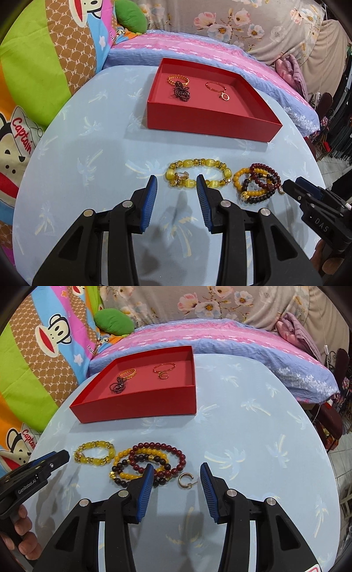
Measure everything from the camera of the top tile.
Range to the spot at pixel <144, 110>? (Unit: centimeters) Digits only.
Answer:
23.1
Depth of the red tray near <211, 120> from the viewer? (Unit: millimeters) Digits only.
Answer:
189
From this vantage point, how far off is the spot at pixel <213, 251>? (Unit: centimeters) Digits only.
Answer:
10.8
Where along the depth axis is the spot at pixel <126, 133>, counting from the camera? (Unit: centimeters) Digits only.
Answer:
19.2
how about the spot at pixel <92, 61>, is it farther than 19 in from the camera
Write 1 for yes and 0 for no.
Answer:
0
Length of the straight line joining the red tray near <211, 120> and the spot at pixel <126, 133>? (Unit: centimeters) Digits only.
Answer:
12.7
